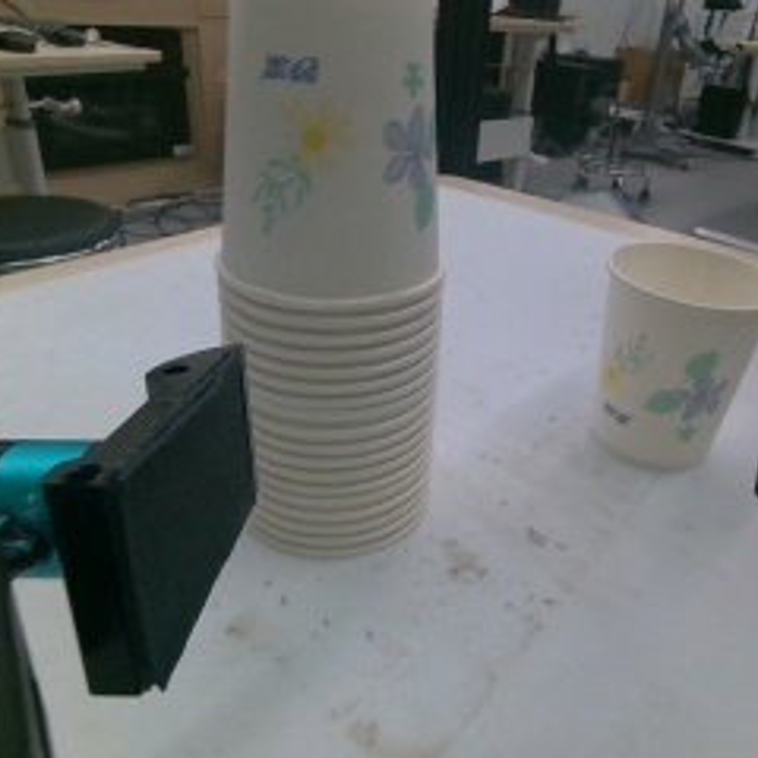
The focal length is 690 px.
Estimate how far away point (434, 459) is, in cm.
29.0
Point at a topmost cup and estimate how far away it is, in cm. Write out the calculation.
Pixel: (330, 93)
Edge pixels: (225, 150), (434, 150)
Span in the image = 434 − 225 = 209 px
Actual span ≈ 5.6 cm
Depth = focal length × actual span ÷ span in the image = 690 × 5.6 ÷ 209 = 18.5 cm
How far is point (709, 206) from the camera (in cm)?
321.8
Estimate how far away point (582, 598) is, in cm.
22.9
